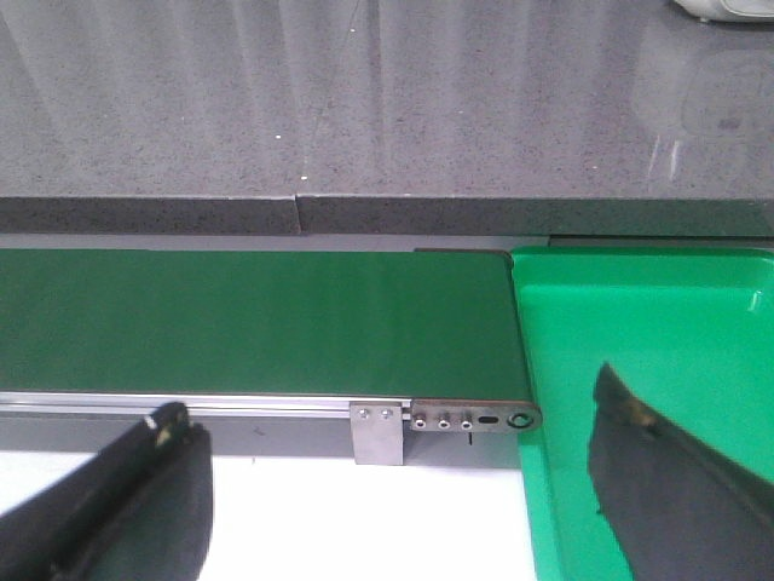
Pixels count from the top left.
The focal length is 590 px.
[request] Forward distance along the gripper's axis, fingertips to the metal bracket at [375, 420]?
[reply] 23.0 cm along the approach axis.
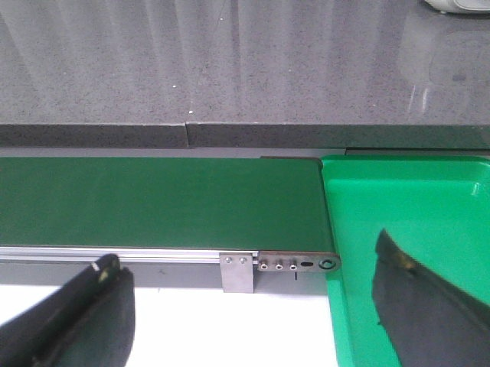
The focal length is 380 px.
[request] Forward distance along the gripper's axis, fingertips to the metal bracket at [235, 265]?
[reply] 23.1 cm along the approach axis.
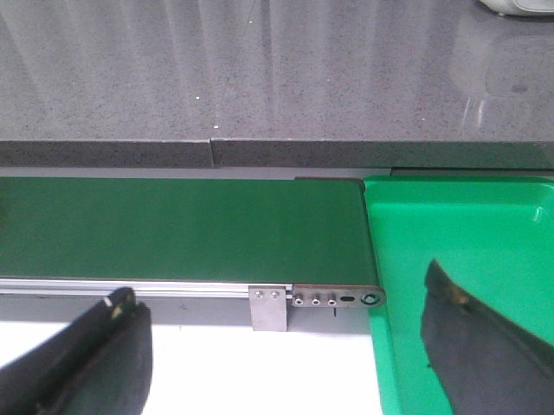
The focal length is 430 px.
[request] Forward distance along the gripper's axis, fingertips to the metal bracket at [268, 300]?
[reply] 23.1 cm along the approach axis.
